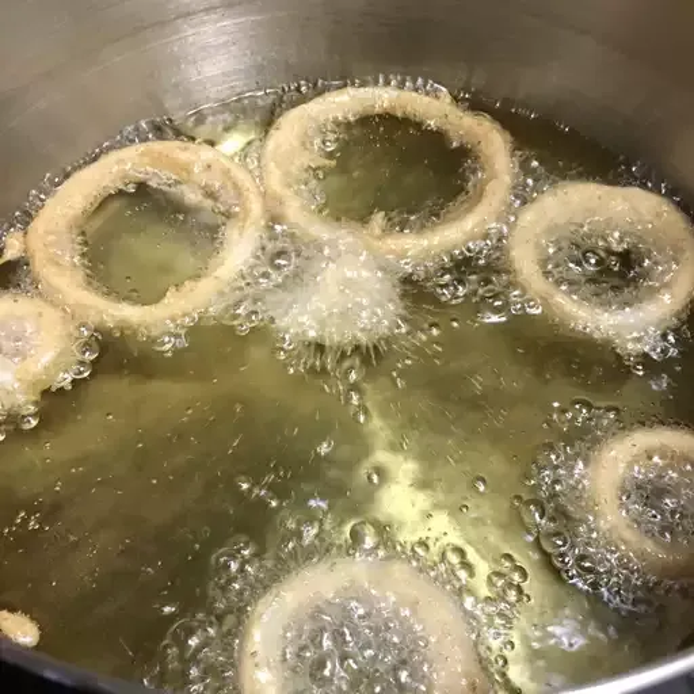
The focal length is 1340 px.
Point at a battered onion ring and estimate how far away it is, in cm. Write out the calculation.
Position in the image: (408, 106)
Opposite edges: (262, 155), (511, 182)
Span in the image = √((511 - 262)² + (182 - 155)²) = 250 px
Physical span ≈ 8.8 cm
Depth = focal length · physical span / span in the image = 1340 · 8.8 / 250 = 47.2 cm
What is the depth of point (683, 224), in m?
0.458
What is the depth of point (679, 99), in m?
0.471
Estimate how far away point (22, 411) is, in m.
0.428
